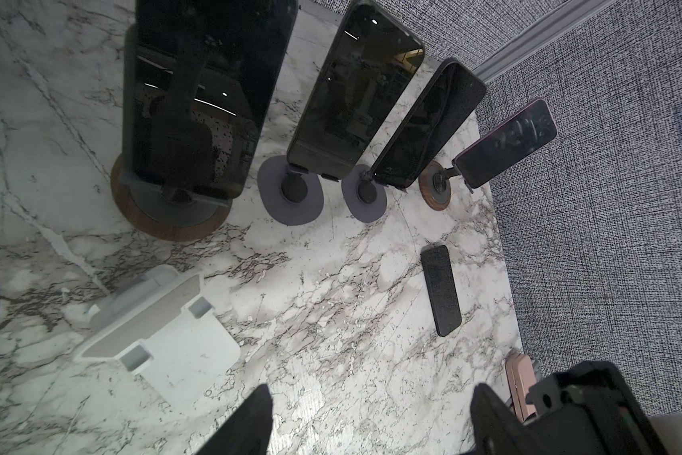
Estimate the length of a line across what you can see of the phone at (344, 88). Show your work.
Physical size: about 7.0 cm
Edge pixels: (318, 76), (390, 110)
Size in the image = sqrt((390 - 318)^2 + (110 - 76)^2) = 80 px
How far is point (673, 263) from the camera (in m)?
0.52
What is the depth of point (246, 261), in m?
0.29
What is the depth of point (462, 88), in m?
0.28
